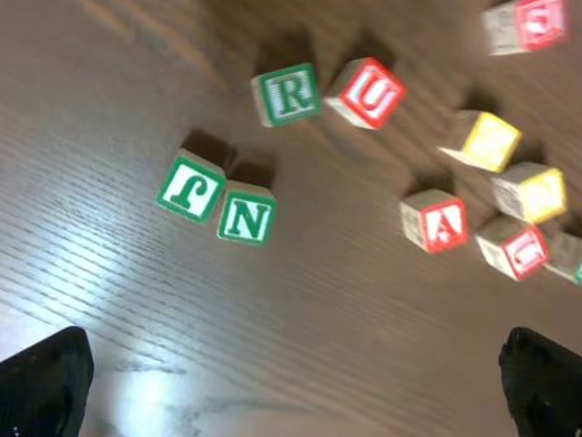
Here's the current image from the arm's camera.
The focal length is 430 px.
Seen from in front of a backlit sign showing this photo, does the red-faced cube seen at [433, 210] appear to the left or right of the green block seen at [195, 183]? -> right
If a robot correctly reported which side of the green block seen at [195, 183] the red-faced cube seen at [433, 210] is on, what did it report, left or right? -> right
